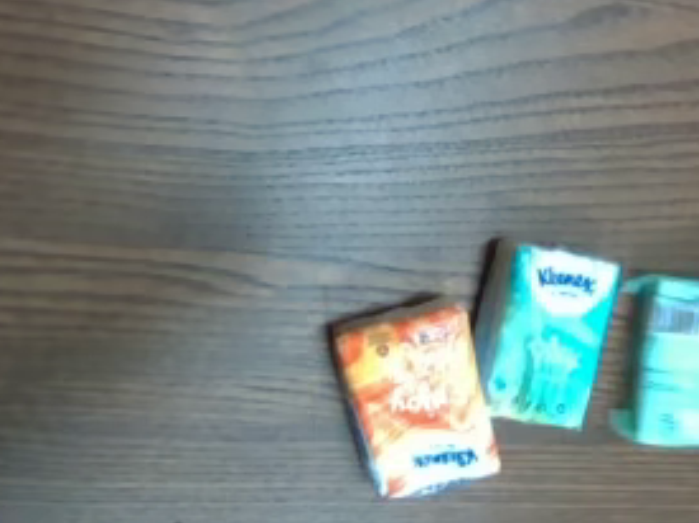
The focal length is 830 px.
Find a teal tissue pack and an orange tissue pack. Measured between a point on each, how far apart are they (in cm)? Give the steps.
Teal tissue pack: at (550, 298), depth ≈ 33.8 cm
Orange tissue pack: at (407, 371), depth ≈ 32.7 cm
Offset across the image ≈ 6.5 cm
Depth offset = 33.8 - 32.7 = 1.1 cm
Straight-line distance = √(offset across the image² + depth offset²) = √(6.5² + 1.1²) = 6.6 cm
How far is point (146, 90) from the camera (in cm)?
31.4
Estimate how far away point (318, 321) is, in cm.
34.5
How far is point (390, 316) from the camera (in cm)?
33.1
